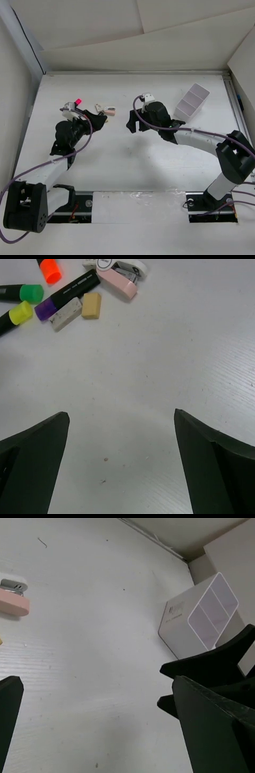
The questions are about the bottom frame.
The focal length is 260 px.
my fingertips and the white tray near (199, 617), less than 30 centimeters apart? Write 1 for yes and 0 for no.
0

